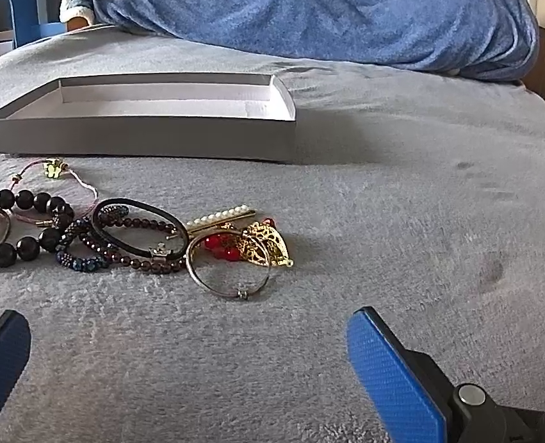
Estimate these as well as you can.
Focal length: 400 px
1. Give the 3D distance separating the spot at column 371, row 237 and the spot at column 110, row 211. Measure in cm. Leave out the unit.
16.6
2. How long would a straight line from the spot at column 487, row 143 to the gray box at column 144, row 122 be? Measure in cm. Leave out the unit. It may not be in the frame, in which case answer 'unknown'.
42.2
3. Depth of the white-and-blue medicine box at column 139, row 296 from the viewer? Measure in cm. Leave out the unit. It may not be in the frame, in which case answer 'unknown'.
unknown
